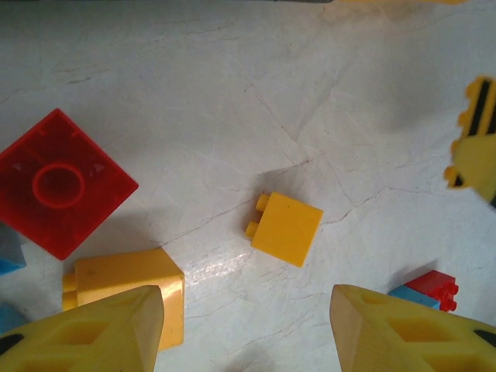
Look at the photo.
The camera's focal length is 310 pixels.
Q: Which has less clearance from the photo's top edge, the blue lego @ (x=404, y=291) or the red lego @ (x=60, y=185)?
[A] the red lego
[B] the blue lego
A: [A]
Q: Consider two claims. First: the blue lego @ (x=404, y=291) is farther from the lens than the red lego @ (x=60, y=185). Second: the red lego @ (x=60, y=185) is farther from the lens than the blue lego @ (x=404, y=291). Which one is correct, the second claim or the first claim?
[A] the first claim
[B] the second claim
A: [A]
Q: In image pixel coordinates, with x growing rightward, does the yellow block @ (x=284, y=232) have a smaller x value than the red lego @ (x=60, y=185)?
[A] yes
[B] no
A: [B]
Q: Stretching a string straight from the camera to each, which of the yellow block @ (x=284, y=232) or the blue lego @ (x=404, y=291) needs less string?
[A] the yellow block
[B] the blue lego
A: [A]
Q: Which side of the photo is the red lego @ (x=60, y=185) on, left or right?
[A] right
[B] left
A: [B]
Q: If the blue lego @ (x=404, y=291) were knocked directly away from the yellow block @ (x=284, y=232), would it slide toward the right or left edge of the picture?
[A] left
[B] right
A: [B]
